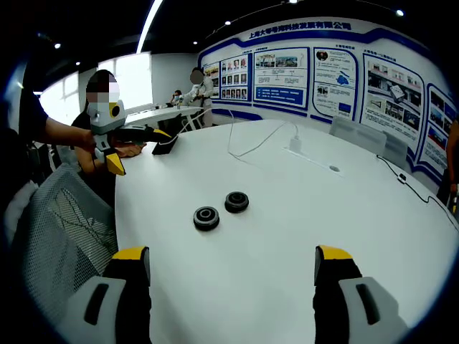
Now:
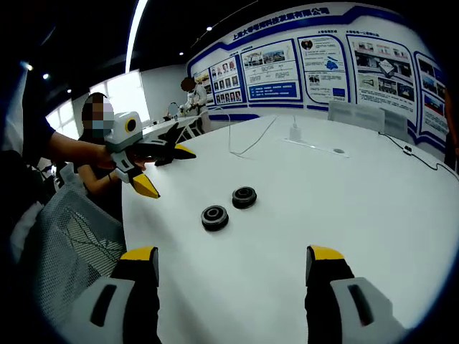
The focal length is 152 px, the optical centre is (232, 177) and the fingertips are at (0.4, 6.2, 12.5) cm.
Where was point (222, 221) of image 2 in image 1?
[213, 223]
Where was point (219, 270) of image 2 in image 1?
[207, 270]
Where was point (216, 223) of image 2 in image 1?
[208, 224]
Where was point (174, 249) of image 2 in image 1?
[164, 246]
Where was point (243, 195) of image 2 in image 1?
[236, 200]
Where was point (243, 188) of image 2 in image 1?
[237, 193]
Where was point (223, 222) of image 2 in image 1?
[214, 224]
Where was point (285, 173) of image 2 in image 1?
[280, 183]
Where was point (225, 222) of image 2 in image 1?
[216, 224]
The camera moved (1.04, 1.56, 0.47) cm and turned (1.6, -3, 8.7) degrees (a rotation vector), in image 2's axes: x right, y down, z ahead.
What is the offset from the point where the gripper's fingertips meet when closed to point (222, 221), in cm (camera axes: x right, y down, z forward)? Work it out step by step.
Match in image 1: (213, 223)
Lens distortion: small
Without the rotation = (213, 223) rotated by (-1.6, 3, -8.7) degrees = (228, 229)
Parallax in y = 229 − 221 = 8 px, too small to triangulate
Depth by eye ≈ 22.1 cm
Right of the camera ≈ -1.4 cm
Down from the camera ≈ 6.7 cm
Offset = (right, down, depth) − fingertips = (-1.4, 6.7, 22.1) − (0.4, 6.2, 12.5) = (-1.8, 0.5, 9.6) cm
Between the fingers? no
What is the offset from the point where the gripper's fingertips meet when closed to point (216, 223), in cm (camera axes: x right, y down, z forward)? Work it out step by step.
Match in image 1: (208, 224)
Lens distortion: small
Without the rotation = (208, 224) rotated by (-1.6, 3, -8.7) degrees = (224, 231)
Parallax in x = 224 − 216 = 8 px, too small to triangulate
Depth by eye ≈ 21.7 cm
Right of the camera ≈ -2.3 cm
Down from the camera ≈ 6.8 cm
Offset = (right, down, depth) − fingertips = (-2.3, 6.8, 21.7) − (0.4, 6.2, 12.5) = (-2.7, 0.6, 9.2) cm
Between the fingers? no
